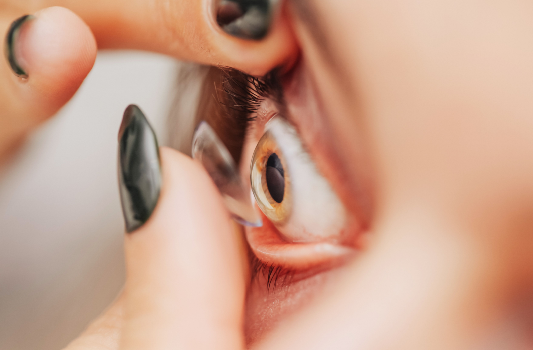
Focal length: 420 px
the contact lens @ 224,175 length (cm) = 1.4
